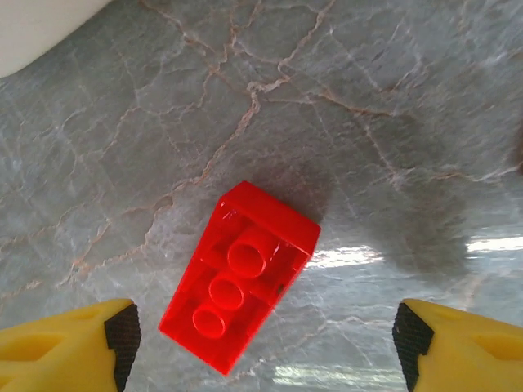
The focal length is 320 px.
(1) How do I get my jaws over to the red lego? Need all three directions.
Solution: I'd say 0.8 cm to the left, 0.3 cm up and 1.2 cm forward.
